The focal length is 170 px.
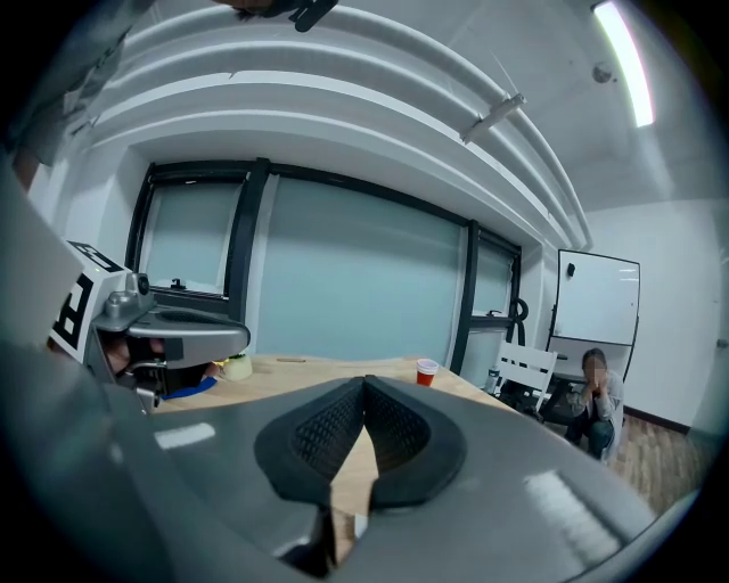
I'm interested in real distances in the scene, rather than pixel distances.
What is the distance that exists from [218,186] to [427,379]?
4.976 feet

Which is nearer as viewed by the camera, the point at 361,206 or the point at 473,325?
the point at 361,206

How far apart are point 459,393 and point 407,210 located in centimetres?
119.7

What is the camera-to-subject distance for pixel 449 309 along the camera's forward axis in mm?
1381

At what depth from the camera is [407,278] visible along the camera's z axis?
4.055 ft

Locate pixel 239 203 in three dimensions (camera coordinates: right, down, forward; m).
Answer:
(-0.719, -0.517, 0.804)

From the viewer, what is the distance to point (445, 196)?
3.421ft

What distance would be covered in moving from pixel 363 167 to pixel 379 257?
0.581 m

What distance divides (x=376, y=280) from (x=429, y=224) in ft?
2.119

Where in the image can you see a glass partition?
(354, 284)

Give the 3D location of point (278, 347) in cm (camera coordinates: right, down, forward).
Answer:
(-54.7, 35.9, 101.0)

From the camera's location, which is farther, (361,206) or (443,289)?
(443,289)

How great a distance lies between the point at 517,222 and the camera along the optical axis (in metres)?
1.154

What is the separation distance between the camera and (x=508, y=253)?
158.9 cm

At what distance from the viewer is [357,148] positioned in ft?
2.383

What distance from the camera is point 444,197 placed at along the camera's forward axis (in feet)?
3.496

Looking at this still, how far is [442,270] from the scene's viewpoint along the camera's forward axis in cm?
132.9

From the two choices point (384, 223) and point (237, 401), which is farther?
point (384, 223)
